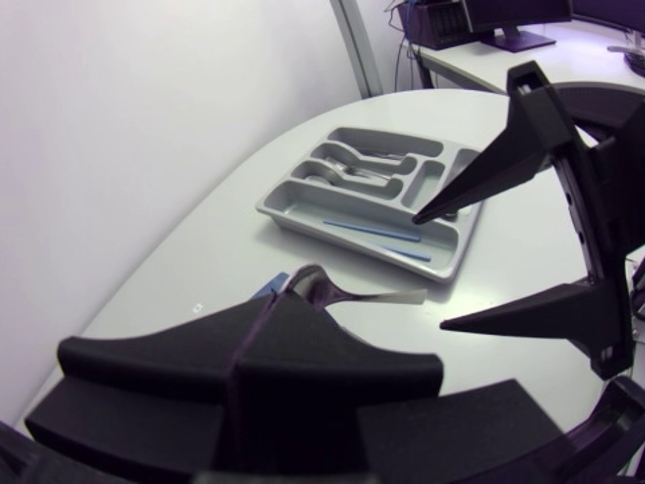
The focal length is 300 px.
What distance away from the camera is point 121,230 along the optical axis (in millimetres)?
592

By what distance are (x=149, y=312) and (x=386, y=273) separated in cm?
44.7

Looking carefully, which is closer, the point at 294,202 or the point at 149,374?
the point at 149,374

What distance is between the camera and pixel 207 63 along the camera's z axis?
2.118 ft

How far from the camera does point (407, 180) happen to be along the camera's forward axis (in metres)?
0.48

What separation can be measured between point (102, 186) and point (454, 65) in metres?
1.13

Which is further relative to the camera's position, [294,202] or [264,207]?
[294,202]

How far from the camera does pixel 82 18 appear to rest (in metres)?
0.35

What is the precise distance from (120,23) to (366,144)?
63.0 cm

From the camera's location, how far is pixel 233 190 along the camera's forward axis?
721 millimetres

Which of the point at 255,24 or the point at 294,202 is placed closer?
the point at 294,202

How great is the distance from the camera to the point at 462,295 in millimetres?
371

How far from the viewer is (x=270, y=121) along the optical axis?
0.87 metres

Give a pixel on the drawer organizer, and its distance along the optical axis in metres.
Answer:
(436,256), 0.422 metres

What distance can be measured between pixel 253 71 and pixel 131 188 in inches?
18.92

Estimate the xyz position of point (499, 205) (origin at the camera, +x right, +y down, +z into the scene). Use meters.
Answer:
(0.295, -0.055, 0.443)

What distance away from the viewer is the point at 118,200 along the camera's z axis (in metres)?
0.57

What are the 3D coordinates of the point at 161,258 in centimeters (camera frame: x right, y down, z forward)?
(-36.4, 4.3, 62.6)
